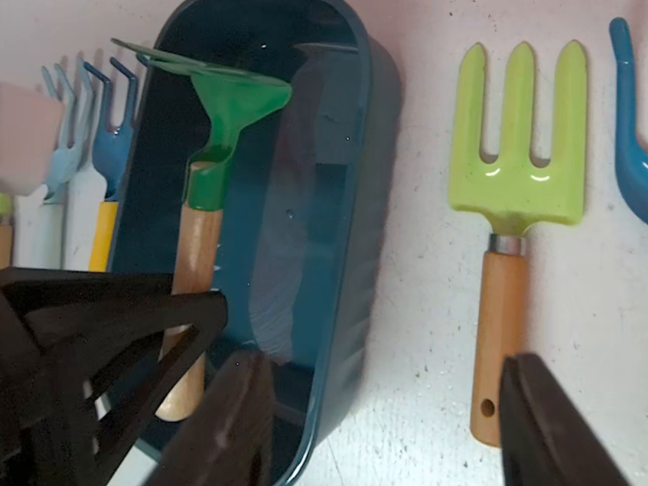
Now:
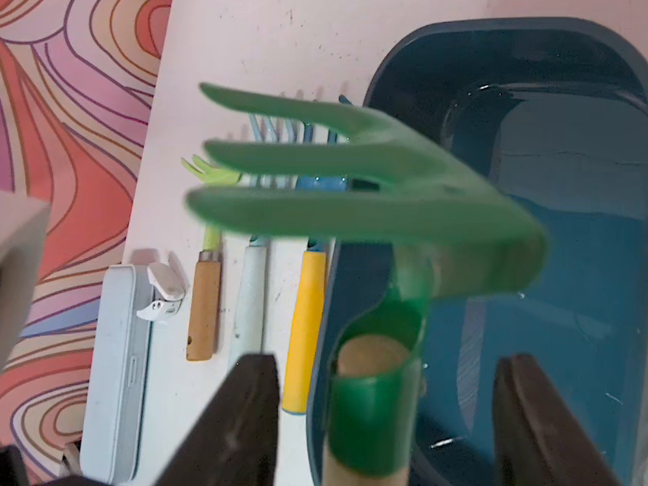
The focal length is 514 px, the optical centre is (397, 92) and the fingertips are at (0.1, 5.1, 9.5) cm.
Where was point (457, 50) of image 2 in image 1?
[237, 11]
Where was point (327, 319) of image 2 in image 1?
[115, 255]
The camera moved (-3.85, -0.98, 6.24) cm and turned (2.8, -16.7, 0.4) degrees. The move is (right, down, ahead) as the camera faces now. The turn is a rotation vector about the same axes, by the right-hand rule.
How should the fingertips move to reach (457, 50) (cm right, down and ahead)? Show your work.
Match in image 1: (237, 11)
Lens distortion: small
With the camera's turn undone = (237, 11) rotated by (-2.8, 16.7, -0.4) degrees = (392, 40)
Parallax in x = 392 - 457 = -65 px
Pixels from centre = 392 - 397 = -5 px
Depth = (focal length * move right - pixels from centre * move ahead) / parallax = (514 * (-3.85) - (-5) * 6.24) / (-65) = (-1978.9 - (-31.2)) / (-65) = -1947.7 / (-65) = 30.0 cm
Right of the camera ~ 3.5 cm
Down from the camera ~ -2.3 cm
From the fingertips = (right, down, depth) - fingertips = (3.5, -2.3, 30.0) - (0.1, 5.1, 9.5) = (3.4, -7.4, 20.5) cm
Between the fingers? no
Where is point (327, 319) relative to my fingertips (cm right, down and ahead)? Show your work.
Match in image 1: (115, 255)
Lens distortion: small
With the camera's turn undone = (115, 255) rotated by (-2.8, 16.7, -0.4) degrees = (286, 266)
Parallax in y = 266 - 319 = -53 px
Pixels from centre = 266 - 92 = 174 px
Depth = (focal length * move down - pixels from centre * move ahead) / parallax = (514 * (-0.98) - 174 * 6.24) / (-53) = (-503.72 - 1085.76) / (-53) = -1589.48 / (-53) = 30.0 cm
Right of the camera ~ -4.0 cm
Down from the camera ~ 12.4 cm
From the fingertips = (right, down, depth) - fingertips = (-4.0, 12.4, 30.0) - (0.1, 5.1, 9.5) = (-4.1, 7.3, 20.5) cm
Between the fingers? no
